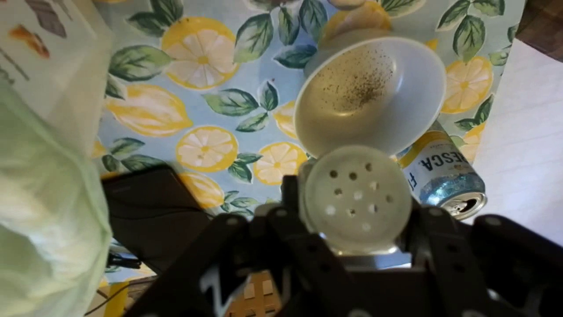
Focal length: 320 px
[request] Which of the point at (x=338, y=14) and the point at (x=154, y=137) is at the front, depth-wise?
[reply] point at (x=338, y=14)
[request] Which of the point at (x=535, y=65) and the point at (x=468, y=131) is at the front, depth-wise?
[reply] point at (x=468, y=131)
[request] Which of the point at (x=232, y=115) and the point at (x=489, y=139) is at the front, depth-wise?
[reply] point at (x=232, y=115)
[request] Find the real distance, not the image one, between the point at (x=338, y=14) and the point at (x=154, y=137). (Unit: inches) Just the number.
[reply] 9.5
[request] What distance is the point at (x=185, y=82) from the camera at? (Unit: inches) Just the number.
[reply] 13.0
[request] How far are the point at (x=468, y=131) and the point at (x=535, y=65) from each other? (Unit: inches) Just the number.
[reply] 48.8
